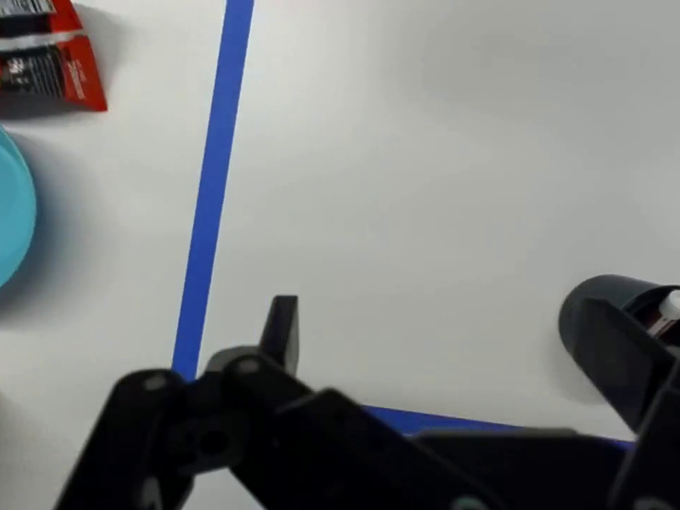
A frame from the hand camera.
### From pixel (613, 255), how far is pixel (596, 82)? Answer in metres. Roughly is fine.
0.16 m

### depth check: pixel (549, 91) vs pixel (239, 428), which is farther
pixel (549, 91)

### How far into the scene is pixel (596, 82), counting from the camera? Answer in metres. Roughly is fine.
0.49 m

### How far does pixel (439, 369) lie from the point of view of this shot? Answer in metres. Roughly is fine.
0.51 m

